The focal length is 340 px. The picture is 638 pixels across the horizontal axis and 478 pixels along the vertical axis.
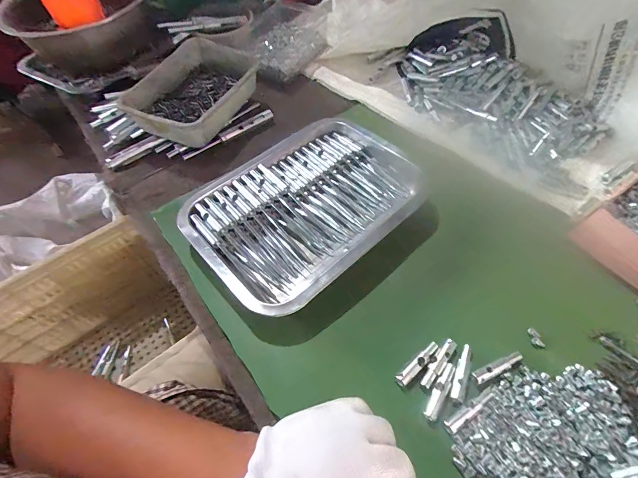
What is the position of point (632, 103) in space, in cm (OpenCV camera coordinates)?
(42.1, -18.3, 45.9)

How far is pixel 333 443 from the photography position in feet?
0.79

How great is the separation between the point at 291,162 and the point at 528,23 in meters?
0.38

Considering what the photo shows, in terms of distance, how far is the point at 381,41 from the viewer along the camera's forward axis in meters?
0.56

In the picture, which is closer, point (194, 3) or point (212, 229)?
point (212, 229)

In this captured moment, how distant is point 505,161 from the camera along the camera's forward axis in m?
0.45

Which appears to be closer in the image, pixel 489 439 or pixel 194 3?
pixel 489 439

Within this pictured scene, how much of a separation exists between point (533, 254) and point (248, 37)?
1.878ft

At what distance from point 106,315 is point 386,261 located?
90.5 centimetres

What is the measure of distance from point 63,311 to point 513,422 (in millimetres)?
982

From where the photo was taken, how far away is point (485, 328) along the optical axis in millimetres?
450

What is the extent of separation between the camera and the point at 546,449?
0.884 feet

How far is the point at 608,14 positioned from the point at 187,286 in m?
0.57

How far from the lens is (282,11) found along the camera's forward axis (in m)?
0.64

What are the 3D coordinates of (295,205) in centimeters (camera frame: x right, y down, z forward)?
(-2.8, -4.1, 41.3)

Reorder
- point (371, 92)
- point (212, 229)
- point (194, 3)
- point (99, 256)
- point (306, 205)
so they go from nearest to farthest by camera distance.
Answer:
point (212, 229)
point (306, 205)
point (371, 92)
point (194, 3)
point (99, 256)

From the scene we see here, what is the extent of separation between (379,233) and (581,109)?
1.246 ft

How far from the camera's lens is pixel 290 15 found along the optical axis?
25.42 inches

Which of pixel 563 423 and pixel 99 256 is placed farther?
pixel 99 256

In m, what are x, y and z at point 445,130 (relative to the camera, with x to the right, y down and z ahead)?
(0.183, -0.157, 0.494)

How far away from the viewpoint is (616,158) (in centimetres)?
44.0

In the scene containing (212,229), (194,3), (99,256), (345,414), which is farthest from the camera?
(99,256)

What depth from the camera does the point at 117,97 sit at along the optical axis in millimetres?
506
